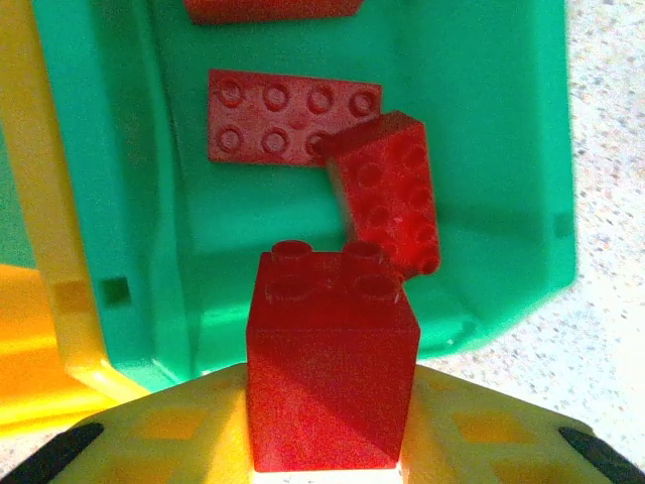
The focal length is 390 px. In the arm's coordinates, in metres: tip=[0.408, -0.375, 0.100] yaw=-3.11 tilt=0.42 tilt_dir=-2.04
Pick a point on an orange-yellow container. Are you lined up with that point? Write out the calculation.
Orange-yellow container: pixel (27, 116)
Where the gripper would land: (327, 385)
Error right in the picture ~ -0.061 m
Error up in the picture ~ 0.061 m
Picture right, in the arm's axes = (cos(yaw), sin(yaw)) = (cos(-3.11), sin(-3.11)) = (-1.000, -0.032)
Picture up, in the arm's axes = (-sin(yaw), cos(yaw)) = (0.032, -1.000)
Move = error right * picture right + error up * picture up = -0.061 * (-1.000, -0.032) + 0.061 * (0.032, -1.000) = (0.063, -0.059) m
Goal = tip + move = (0.408, -0.375) + (0.063, -0.059) = (0.471, -0.434) m
Distance to move = sqrt(0.063**2 + (-0.059)**2) = 0.086 m
Lined up (within 0.02 m)? 0.086 >= 0.02, so no
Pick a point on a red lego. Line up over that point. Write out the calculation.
Red lego: pixel (333, 330)
Where the gripper would land: (327, 385)
Error right in the picture ~ -0.003 m
Error up in the picture ~ 0.021 m
Picture right, in the arm's axes = (cos(yaw), sin(yaw)) = (cos(-3.11), sin(-3.11)) = (-1.000, -0.032)
Picture up, in the arm's axes = (-sin(yaw), cos(yaw)) = (0.032, -1.000)
Move = error right * picture right + error up * picture up = -0.003 * (-1.000, -0.032) + 0.021 * (0.032, -1.000) = (0.004, -0.021) m
Goal = tip + move = (0.408, -0.375) + (0.004, -0.021) = (0.412, -0.396) m
Distance to move = sqrt(0.004**2 + (-0.021)**2) = 0.021 m
Lined up before the move (within 0.02 m)? 0.021 >= 0.02, so no
